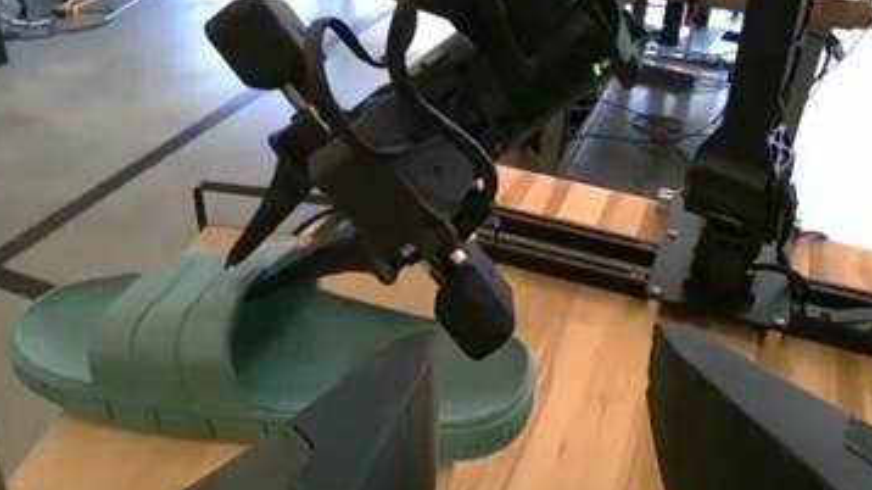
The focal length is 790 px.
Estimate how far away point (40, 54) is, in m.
3.454
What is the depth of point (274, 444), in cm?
7.0
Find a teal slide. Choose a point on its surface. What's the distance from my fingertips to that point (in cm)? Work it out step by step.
Where the fingertips would meet: pixel (551, 360), depth: about 11.0 cm
Teal slide: pixel (166, 357), depth: about 37.0 cm
Forward = object depth - fingertip depth = 37.0 - 11.0 = 26.0 cm
Right of the fingertips: about -15.6 cm
Down from the fingertips: about 4.4 cm
Total distance = sqrt(forward^2 + right^2 + down^2) = sqrt(26.0^2 + (-15.6)^2 + 4.4^2) = 30.6 cm
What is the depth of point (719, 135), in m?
0.651
